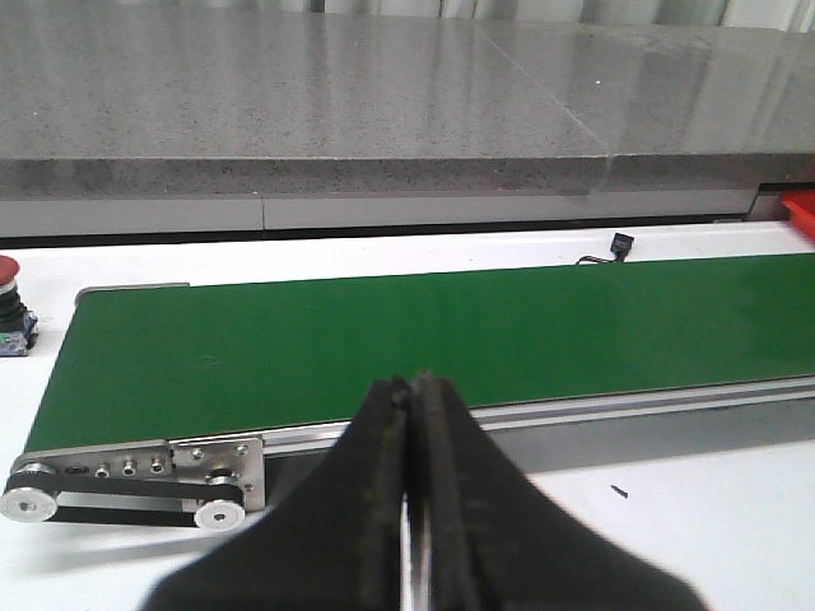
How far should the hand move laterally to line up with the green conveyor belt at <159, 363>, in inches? 6 left
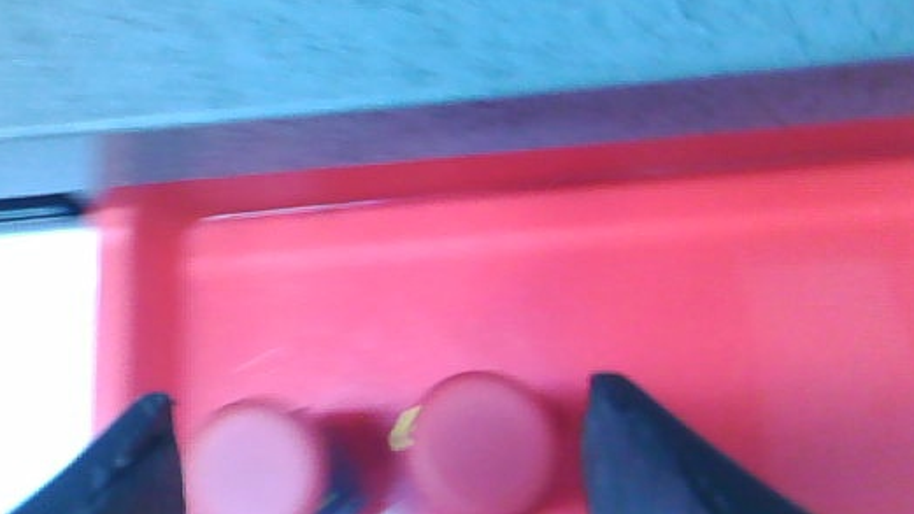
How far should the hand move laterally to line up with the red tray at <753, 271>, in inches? 5 right
